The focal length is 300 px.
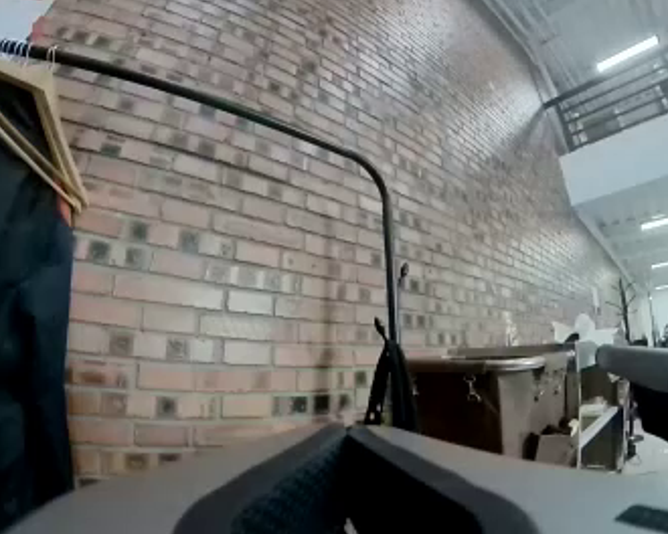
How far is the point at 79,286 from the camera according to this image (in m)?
0.53

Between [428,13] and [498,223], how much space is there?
66.56 inches

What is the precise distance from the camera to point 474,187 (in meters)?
1.52

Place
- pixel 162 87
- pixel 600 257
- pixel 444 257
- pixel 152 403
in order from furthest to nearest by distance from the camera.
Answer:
pixel 600 257 > pixel 444 257 > pixel 152 403 > pixel 162 87

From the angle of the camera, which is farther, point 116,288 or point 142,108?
point 142,108

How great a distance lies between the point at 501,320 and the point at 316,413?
110.7 cm

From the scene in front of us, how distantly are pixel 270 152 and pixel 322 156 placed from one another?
186 mm

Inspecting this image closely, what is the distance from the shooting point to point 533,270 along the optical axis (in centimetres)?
180.8

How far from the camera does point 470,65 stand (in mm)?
2036

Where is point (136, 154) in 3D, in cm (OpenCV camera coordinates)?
(-46.8, -26.7, 63.7)

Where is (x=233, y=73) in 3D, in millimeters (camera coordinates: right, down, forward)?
(-308, -590, 827)

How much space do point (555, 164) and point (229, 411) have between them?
3.94 meters

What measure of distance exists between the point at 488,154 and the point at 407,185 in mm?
975

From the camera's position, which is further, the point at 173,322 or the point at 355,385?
the point at 355,385

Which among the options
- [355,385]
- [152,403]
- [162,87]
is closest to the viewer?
[162,87]

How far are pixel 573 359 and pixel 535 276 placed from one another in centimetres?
135.6

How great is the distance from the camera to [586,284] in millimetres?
2741

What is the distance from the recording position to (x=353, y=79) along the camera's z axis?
3.729ft

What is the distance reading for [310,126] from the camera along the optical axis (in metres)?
0.96

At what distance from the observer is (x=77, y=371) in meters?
0.49

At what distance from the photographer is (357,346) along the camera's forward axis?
0.88 meters

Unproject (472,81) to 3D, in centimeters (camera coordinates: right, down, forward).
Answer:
(101.7, -138.6, 195.4)

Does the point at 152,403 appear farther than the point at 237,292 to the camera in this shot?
No
